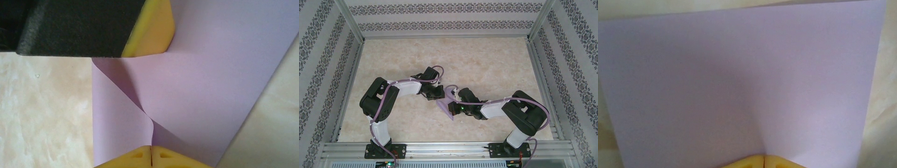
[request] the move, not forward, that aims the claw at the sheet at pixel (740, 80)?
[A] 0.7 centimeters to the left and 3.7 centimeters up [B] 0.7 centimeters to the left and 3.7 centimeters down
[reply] [A]
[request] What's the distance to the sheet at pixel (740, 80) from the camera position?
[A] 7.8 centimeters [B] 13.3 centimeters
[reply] [A]
